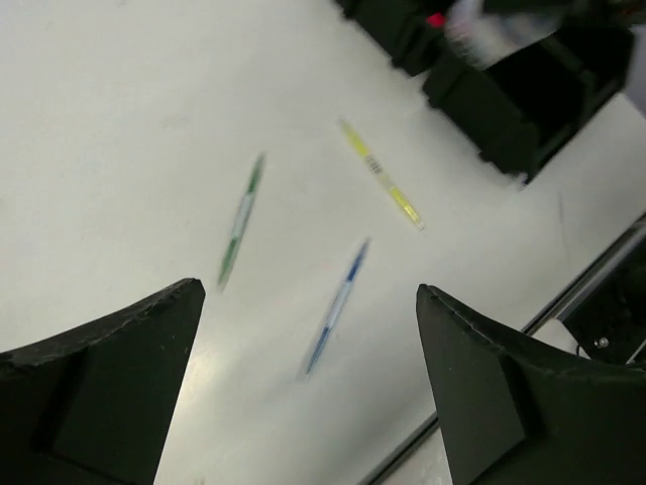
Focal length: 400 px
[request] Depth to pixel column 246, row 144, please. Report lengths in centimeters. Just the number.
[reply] 41.6
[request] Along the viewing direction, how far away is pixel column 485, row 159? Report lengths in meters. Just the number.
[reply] 0.466
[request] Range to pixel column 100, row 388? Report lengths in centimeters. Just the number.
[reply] 8.4
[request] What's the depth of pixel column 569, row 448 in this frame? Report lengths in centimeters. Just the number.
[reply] 6.0
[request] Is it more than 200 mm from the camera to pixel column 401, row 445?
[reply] yep
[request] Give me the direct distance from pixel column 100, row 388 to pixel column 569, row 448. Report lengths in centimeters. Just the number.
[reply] 8.9
